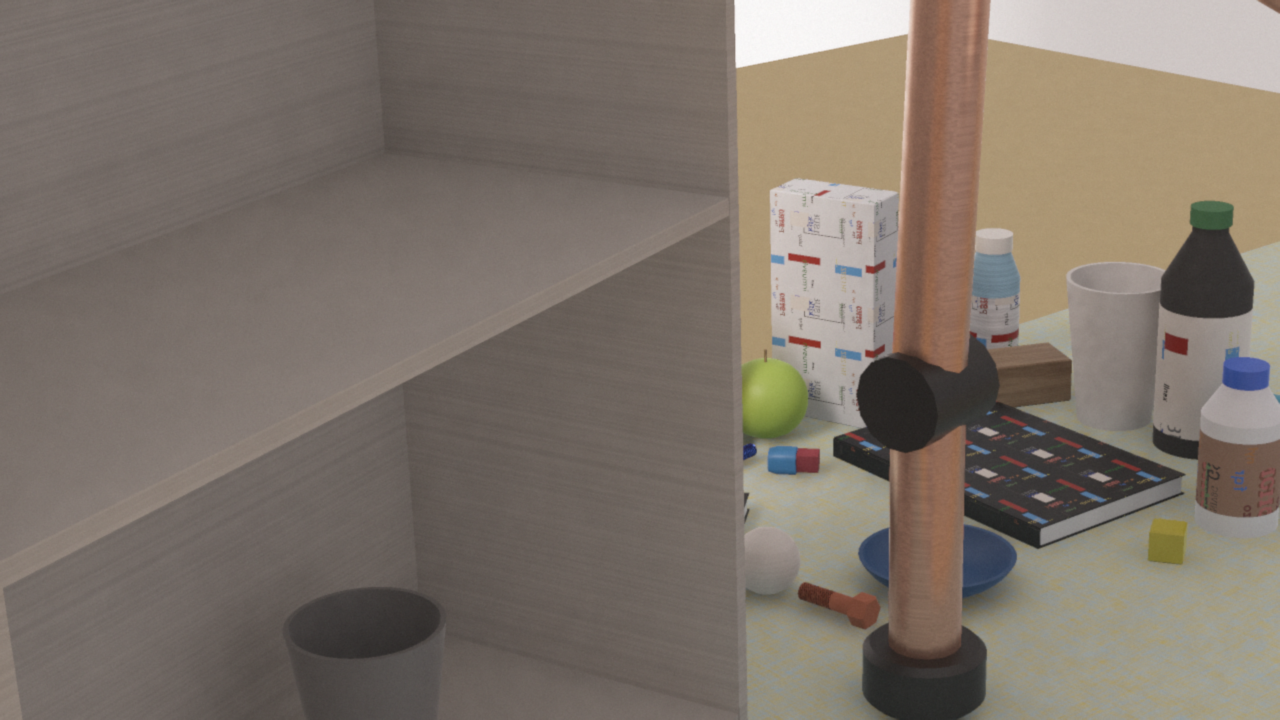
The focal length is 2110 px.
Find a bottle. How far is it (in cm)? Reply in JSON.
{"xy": [1239, 454], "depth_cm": 138.7}
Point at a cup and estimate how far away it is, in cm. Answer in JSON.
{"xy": [1114, 342], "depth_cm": 156.0}
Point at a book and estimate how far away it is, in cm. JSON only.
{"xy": [1036, 476], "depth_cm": 147.7}
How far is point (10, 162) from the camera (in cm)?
96.3
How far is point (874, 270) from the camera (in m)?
1.565
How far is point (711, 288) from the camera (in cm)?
110.8
